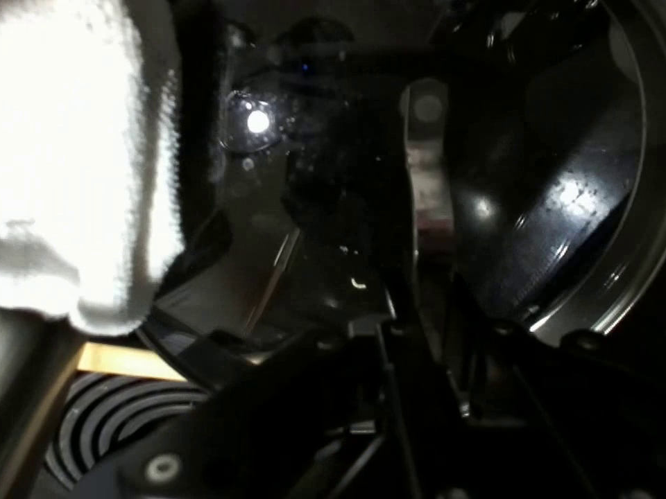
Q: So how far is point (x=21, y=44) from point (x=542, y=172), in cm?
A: Roughly 18.8 centimeters.
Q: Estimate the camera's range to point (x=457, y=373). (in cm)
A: Roughly 14.2 centimeters.
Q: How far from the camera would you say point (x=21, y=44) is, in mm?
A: Roughly 139 millimeters.
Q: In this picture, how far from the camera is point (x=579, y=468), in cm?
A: Roughly 7.6 centimeters.
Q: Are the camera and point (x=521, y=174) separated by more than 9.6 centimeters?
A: Yes.
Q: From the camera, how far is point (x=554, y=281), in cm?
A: Roughly 20.9 centimeters.
